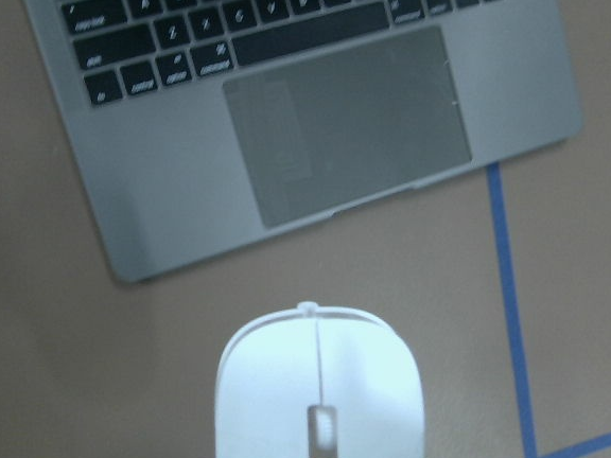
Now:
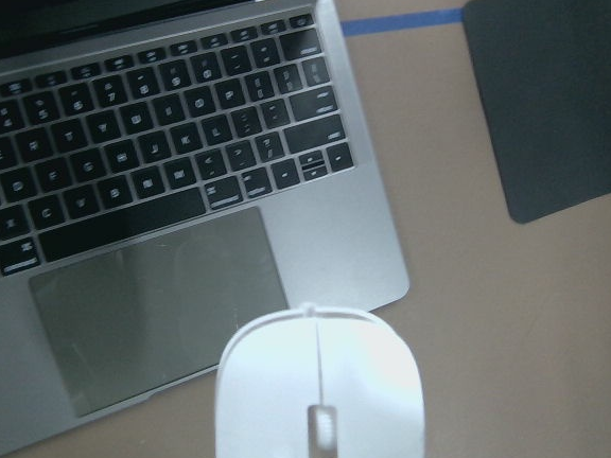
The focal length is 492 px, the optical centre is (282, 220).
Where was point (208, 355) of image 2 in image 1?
[387, 178]
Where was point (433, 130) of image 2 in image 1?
out of view
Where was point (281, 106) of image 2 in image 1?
out of view
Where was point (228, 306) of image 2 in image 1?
[408, 127]
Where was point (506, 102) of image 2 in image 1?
out of view
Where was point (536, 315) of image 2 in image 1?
out of view
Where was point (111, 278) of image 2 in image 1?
[299, 89]
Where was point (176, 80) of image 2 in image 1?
out of view
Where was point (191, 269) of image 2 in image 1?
[374, 86]
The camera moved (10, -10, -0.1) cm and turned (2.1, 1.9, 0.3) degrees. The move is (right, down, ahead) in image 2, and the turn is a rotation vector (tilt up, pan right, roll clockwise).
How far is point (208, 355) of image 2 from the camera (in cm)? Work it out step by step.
In image 1: (387, 178)
Lens distortion: small
Corrected for the turn = (387, 178) rotated by (-2.1, -1.9, -0.3) degrees = (370, 196)
Shift in x = 370 - 208 = 162 px
Pixels from centre = 370 - 282 = 88 px
Depth = (focal length × move right - pixels from centre × move ahead) / shift = (492 × 10 - 88 × (-0.1)) / 162 = (4920 - (-8.8)) / 162 = 4928.8 / 162 = 30.4 cm
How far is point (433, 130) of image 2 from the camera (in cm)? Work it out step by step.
In image 1: out of view, so can't triangulate
Depth by eye ≈ 34.7 cm
